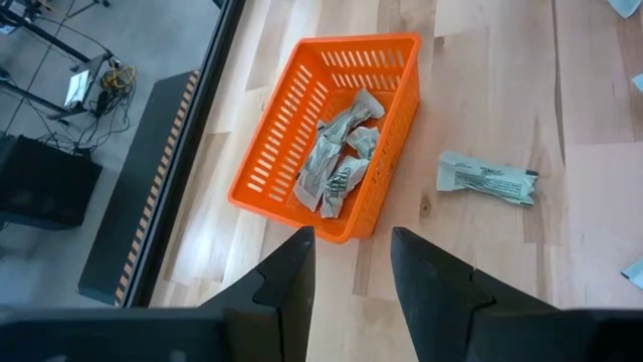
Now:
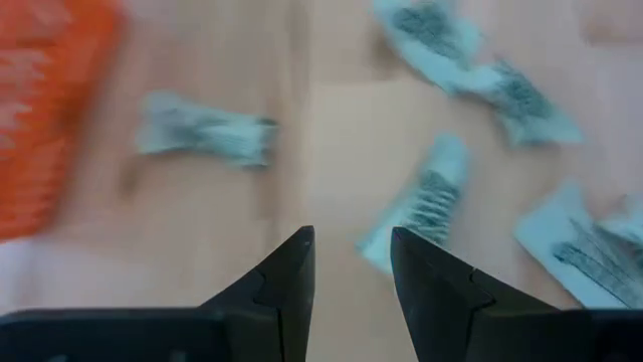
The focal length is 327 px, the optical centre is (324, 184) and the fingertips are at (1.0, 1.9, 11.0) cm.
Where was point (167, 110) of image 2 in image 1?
[455, 163]
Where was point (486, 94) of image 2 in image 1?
out of view
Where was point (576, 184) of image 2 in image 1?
out of view
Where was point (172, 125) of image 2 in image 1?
[459, 173]
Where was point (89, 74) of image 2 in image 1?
[401, 140]
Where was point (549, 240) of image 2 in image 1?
out of view
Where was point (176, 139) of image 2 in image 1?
[462, 183]
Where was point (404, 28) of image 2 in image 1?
out of view
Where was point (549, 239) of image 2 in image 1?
out of view
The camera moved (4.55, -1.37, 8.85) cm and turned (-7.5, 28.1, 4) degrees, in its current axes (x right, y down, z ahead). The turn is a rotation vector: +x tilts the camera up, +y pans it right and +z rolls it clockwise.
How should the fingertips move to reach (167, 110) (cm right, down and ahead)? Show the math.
Same point in image 1: (455, 163)
Lens distortion: small
With the camera's turn undone = (455, 163) rotated by (7.5, -28.1, -4) degrees = (286, 118)
Shift in x = 286 − 167 = 119 px
Pixels from centre = 286 − 324 = -38 px
Depth = (focal length × move right − pixels from centre × move ahead) / shift = (327 × 4.55 − (-38) × 8.85) / 119 = (1487.85 − (-336.3)) / 119 = 1824.15 / 119 = 15.3 cm
Right of the camera = (x − centre x) × depth / focal length = (167 − 324) × 15.3 / 327 = -7.3 cm
Down from the camera = (y − centre y) × depth / focal length = (110 − 184) × 15.3 / 327 = -3.5 cm
Offset = (right, down, depth) − fingertips = (-7.3, -3.5, 15.3) − (1.0, 1.9, 11.0) = (-8.3, -5.4, 4.3) cm
If I closed now, would that point be between the fingertips? no
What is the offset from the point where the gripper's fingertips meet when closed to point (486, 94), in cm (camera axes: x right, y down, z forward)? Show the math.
Same point in image 1: out of view, so can't triangulate
Depth by eye ≈ 13.9 cm
Right of the camera = (x − centre x) × depth / focal length = (486 − 324) × 13.9 / 327 = 6.9 cm
Down from the camera = (y − centre y) × depth / focal length = (94 − 184) × 13.9 / 327 = -3.8 cm
Offset = (right, down, depth) − fingertips = (6.9, -3.8, 13.9) − (1.0, 1.9, 11.0) = (5.9, -5.7, 2.9) cm
If I closed now, would that point be between the fingertips? no
